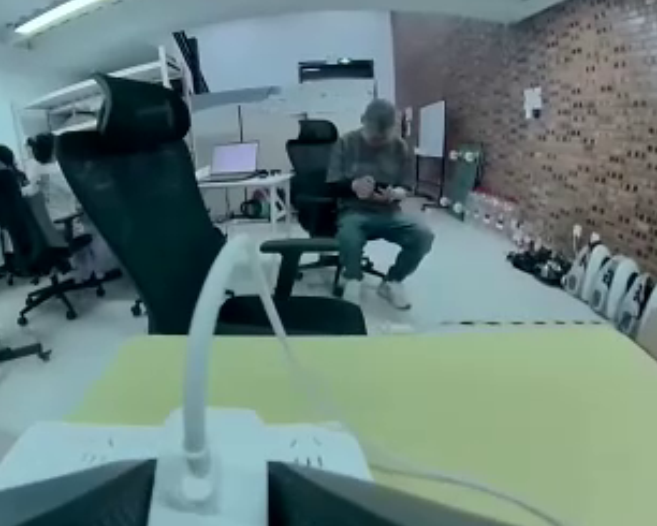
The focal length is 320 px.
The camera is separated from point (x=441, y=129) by 17 feet.
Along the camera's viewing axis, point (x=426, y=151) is 18 feet out.
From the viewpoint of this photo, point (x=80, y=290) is 7 feet away.
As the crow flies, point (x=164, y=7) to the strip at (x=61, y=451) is 14 feet.
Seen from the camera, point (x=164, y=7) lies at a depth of 9 feet.
